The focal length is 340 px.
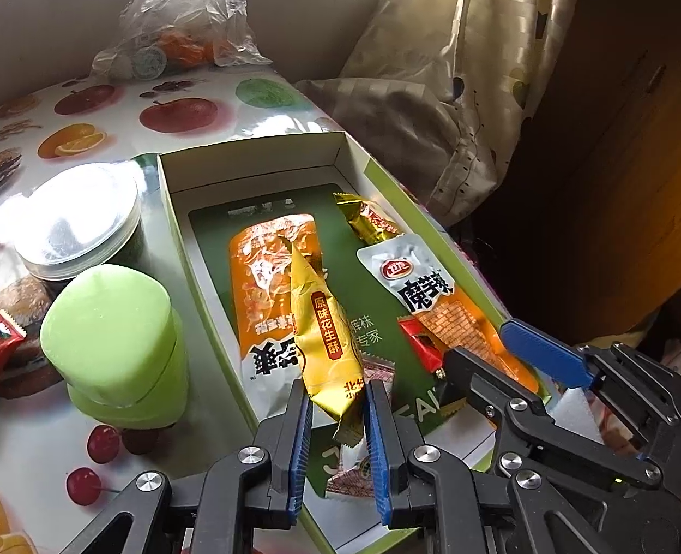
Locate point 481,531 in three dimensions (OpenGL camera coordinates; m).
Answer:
(0.028, -0.049, -0.047)

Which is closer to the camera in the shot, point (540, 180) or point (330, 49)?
point (330, 49)

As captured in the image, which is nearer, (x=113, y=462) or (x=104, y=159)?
(x=113, y=462)

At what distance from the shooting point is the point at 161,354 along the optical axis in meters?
0.10

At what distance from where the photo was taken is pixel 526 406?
0.335ft

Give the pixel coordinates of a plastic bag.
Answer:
[179,10]

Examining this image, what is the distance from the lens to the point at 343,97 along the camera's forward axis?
0.54 meters

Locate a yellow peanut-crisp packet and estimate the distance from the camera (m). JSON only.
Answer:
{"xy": [321, 343], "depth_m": 0.111}

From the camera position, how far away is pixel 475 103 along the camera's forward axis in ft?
1.57

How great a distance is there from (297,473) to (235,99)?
36.6cm

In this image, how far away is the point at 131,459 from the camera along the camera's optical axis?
0.12 meters

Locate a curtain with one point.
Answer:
[446, 76]

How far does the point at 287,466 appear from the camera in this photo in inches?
2.76

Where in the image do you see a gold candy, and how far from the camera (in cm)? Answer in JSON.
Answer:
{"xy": [365, 218], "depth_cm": 22.0}

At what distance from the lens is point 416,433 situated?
86 millimetres

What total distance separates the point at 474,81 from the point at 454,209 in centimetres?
23.6

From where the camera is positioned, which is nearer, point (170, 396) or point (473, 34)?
point (170, 396)

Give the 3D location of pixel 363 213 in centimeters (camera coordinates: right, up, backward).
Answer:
(1.6, 4.2, -22.1)

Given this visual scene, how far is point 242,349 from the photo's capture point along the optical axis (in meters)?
0.16

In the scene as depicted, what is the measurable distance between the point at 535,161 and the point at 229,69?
0.68 m

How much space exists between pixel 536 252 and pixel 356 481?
85.8 centimetres

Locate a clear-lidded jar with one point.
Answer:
(76, 223)

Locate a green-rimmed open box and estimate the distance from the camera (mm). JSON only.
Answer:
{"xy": [255, 152], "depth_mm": 224}
